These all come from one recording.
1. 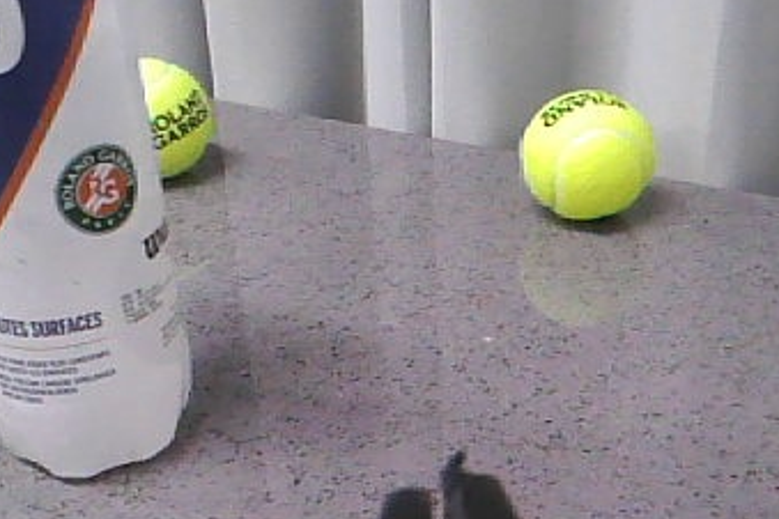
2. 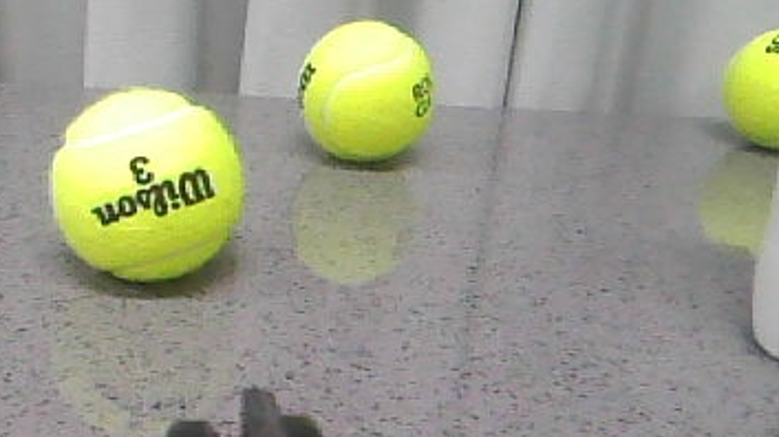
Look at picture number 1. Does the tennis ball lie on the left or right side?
right
